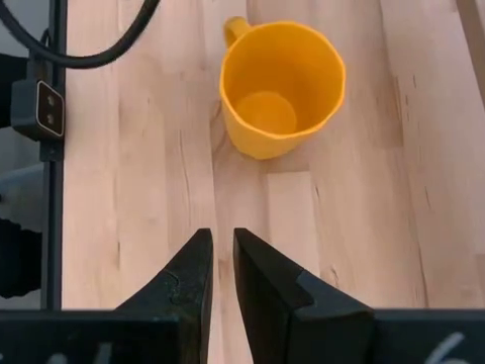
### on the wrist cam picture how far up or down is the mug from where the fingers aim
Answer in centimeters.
up: 5.2 centimeters

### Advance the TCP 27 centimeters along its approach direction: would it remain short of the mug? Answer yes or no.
no

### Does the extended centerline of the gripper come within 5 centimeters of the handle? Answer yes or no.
no

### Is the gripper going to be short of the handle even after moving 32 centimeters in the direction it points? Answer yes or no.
no

